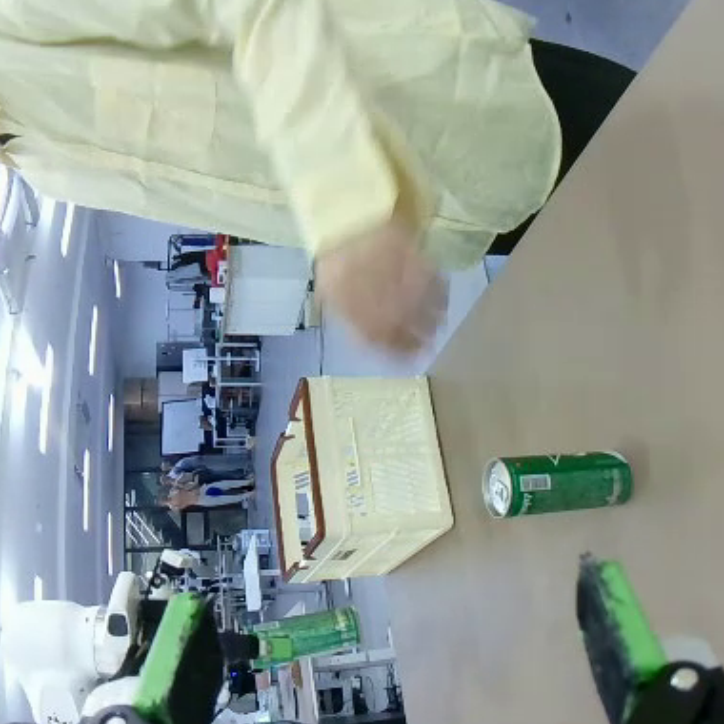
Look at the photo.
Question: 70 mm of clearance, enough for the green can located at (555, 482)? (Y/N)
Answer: Y.

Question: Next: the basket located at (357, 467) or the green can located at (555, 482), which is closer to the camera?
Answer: The green can.

